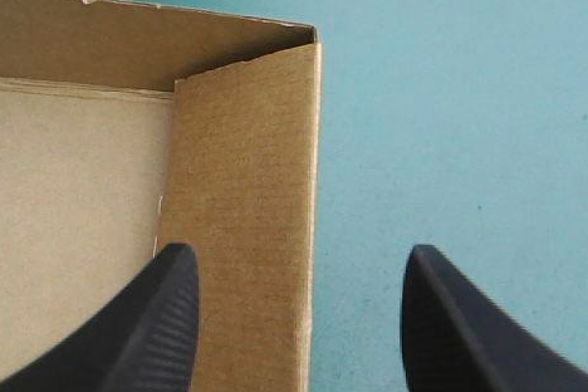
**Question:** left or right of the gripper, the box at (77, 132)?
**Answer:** Left, I think.

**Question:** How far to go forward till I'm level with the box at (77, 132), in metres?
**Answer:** Roughly 0.217 metres ahead of the tips.

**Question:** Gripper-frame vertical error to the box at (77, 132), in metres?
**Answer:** The gripper should go 0.052 metres down.

